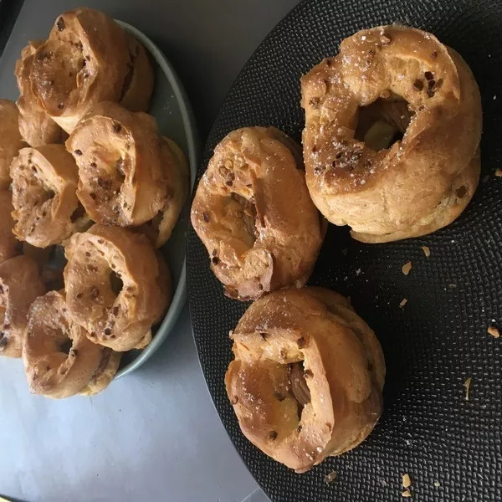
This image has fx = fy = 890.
The golden brown pastry crust @ 410,161 is at a depth of 33.8 centimetres.
Between the spot at 448,91 and the spot at 100,309, the one more in the foreground is the spot at 448,91.
The estimated depth of the light grey plate @ 186,138 from the camera is 47.4 centimetres.
The z-distance from the camera to the spot at 443,173 is 33.9 centimetres.
The z-distance from the camera to the spot at 367,110 is 37.2 centimetres.
The estimated distance from the light grey plate @ 186,138 to the spot at 448,91 is 17.5 centimetres.
